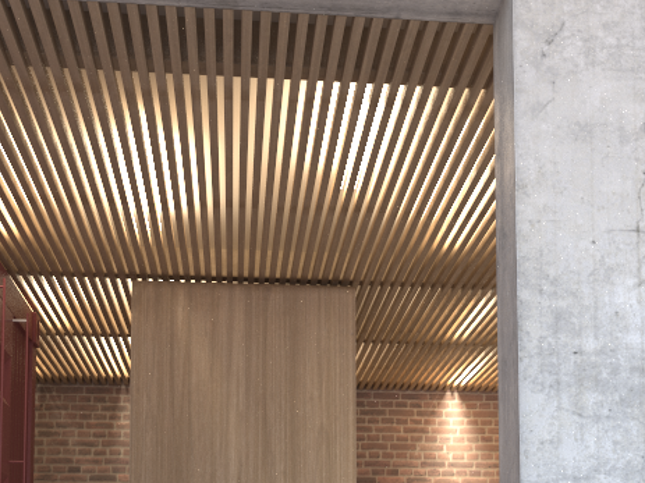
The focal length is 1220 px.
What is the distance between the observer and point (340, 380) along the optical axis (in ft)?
26.8

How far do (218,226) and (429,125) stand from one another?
1.87 m

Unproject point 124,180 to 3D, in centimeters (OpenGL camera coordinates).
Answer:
(-105, 31, -680)

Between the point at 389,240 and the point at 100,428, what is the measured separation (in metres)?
5.20

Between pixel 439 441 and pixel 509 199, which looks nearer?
pixel 509 199

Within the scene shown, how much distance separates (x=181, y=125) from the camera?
5982 mm

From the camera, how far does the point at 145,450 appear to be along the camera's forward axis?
26.0 feet

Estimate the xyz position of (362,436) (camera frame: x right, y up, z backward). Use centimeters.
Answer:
(39, -191, -1205)

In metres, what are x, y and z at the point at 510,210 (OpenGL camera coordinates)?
(0.68, 0.11, -4.51)

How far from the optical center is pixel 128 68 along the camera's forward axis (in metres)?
5.42

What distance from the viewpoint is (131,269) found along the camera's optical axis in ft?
27.0

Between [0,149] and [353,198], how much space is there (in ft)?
7.05

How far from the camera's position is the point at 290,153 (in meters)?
6.29

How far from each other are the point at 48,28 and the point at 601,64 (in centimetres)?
214

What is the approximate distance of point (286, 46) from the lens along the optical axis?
5.20 meters

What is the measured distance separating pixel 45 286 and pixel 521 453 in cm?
527

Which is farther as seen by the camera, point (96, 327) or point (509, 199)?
point (96, 327)

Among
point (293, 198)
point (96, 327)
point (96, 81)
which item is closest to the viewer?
point (96, 81)

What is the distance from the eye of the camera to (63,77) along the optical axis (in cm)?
553

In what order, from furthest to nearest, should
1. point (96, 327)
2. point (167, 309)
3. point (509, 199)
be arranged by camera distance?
point (96, 327) → point (167, 309) → point (509, 199)

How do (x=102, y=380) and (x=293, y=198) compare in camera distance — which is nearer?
(x=293, y=198)

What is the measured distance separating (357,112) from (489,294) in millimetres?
3313

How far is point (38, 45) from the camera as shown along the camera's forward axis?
533cm
